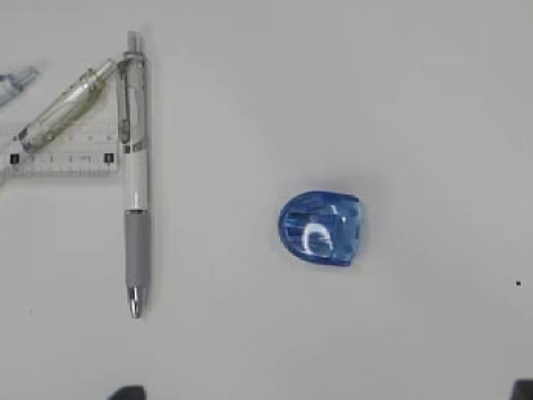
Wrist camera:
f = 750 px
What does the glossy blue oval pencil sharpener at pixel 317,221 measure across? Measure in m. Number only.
0.04
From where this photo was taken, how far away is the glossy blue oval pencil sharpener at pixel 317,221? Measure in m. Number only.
0.37
